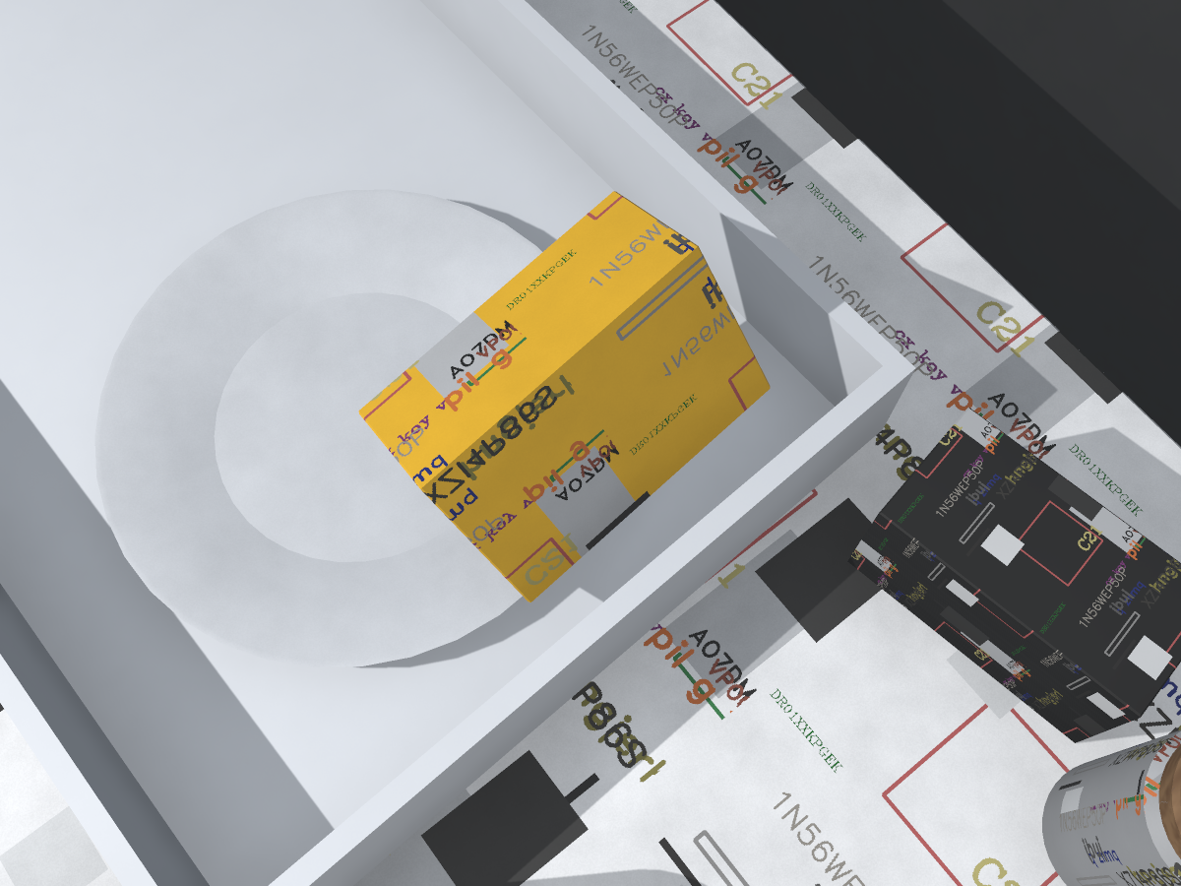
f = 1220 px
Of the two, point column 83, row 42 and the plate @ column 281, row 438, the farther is point column 83, row 42.
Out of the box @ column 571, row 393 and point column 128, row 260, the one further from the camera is point column 128, row 260.
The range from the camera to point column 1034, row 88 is 1.063 m.
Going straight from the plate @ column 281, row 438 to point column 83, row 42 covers 0.295 m.
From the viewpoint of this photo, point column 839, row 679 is 0.582 m away.
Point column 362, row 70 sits 0.715 m from the camera.
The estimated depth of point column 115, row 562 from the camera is 0.607 m.
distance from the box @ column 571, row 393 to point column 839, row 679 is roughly 0.200 m
